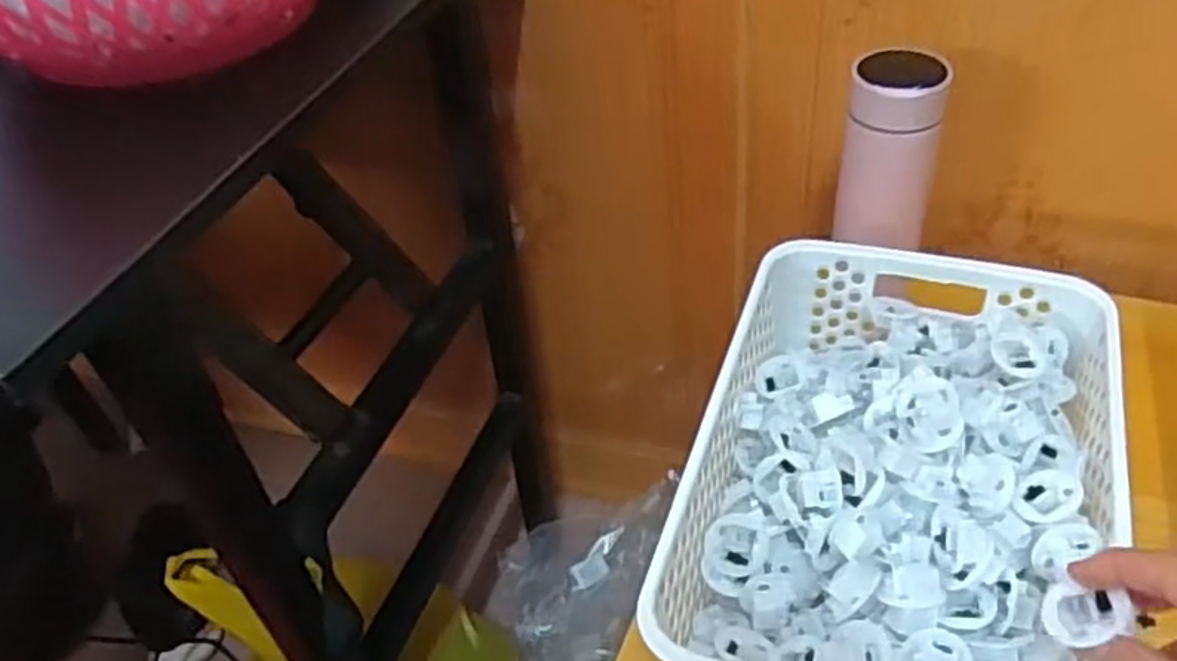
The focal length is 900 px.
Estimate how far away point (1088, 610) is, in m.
0.353
